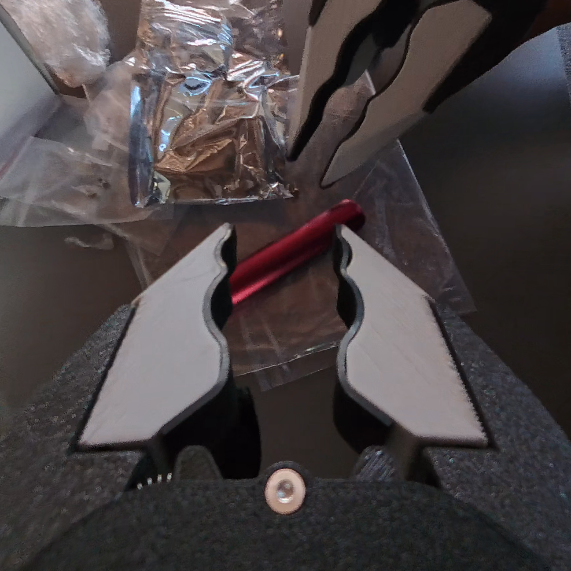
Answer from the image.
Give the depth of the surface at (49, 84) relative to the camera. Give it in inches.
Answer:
8.2 in
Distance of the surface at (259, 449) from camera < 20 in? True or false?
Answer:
True
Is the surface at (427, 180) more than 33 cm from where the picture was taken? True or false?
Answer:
False
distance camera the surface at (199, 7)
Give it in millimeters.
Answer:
234 mm
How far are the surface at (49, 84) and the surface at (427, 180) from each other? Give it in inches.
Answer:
9.4 in
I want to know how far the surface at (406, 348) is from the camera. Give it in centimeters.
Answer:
8.1 cm
